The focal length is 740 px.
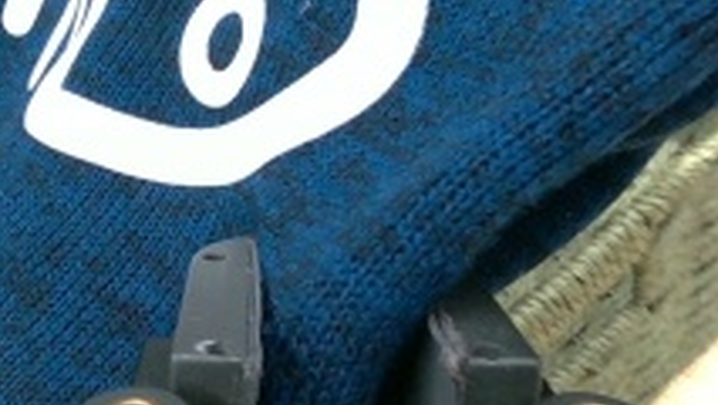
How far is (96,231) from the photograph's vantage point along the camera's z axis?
0.410 ft

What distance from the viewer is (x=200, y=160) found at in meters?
0.12

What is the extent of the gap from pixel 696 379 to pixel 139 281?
24.6 centimetres

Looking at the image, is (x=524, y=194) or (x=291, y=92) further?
(x=291, y=92)

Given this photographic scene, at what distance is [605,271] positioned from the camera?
19.8 centimetres

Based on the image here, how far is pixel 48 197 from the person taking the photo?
0.449ft

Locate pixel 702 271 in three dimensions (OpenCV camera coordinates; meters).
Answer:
(0.107, 0.022, 0.249)

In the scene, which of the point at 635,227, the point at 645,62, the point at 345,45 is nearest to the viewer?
the point at 645,62

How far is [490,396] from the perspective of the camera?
0.242ft

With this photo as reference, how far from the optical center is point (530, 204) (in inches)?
3.40

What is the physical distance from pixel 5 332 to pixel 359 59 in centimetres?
7.9

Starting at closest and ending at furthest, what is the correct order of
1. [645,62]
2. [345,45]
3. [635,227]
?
[645,62]
[345,45]
[635,227]

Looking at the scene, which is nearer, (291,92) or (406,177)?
(406,177)

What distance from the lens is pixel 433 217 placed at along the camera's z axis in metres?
0.08

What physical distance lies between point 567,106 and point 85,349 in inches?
3.17

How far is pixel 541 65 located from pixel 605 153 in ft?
0.04

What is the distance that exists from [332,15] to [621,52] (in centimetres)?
4.4

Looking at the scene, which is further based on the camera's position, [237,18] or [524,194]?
[237,18]

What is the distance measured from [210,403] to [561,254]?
14.6 cm

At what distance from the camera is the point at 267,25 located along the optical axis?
12.1 centimetres

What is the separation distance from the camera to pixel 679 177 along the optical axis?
20.5cm

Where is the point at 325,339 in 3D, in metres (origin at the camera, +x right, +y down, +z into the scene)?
(-0.004, 0.016, 0.083)

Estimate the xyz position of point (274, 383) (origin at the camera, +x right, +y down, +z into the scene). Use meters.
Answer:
(-0.010, 0.021, 0.084)
